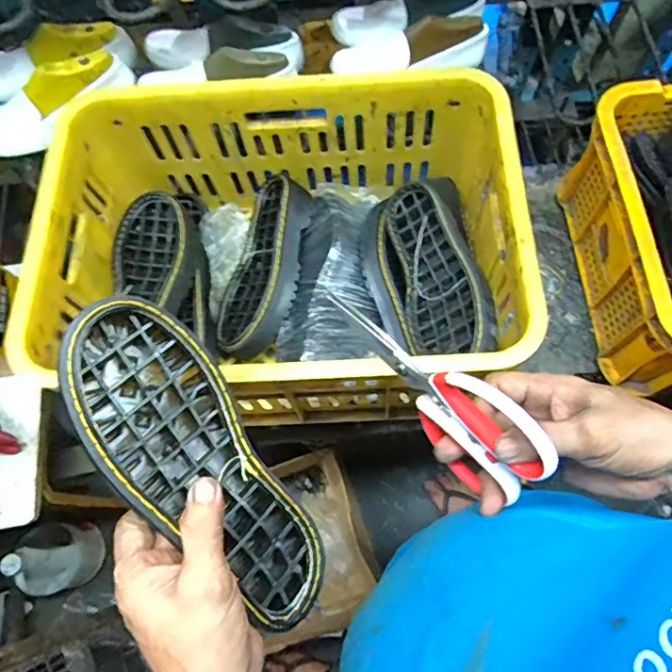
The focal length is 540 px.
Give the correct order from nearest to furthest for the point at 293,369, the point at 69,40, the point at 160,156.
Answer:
the point at 293,369 → the point at 160,156 → the point at 69,40

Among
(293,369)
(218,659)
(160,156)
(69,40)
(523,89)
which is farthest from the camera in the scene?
(523,89)

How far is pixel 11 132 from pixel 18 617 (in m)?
1.037

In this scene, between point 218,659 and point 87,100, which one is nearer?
point 218,659

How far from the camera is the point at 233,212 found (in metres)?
0.770

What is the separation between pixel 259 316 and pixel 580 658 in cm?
52.2

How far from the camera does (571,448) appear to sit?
0.347 meters

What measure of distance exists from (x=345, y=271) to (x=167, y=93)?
294 mm

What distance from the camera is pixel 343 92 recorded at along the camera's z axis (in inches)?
25.09

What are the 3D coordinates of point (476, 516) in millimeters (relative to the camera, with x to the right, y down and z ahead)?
(107, 138, 407)

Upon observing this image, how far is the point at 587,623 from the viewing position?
10.07 inches

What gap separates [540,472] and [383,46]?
0.732 m

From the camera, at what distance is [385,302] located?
0.671m

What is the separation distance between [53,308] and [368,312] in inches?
13.75

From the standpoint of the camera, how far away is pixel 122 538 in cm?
37.0

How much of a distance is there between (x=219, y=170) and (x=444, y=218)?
32.4 centimetres

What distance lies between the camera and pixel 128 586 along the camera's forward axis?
13.40 inches

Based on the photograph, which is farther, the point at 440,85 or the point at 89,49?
the point at 89,49

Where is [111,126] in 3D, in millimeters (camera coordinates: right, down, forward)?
(-276, -258, 673)

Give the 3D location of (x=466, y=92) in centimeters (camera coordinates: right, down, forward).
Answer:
(15.2, -28.3, 61.8)

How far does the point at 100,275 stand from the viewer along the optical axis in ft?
2.178

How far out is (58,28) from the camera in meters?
0.837
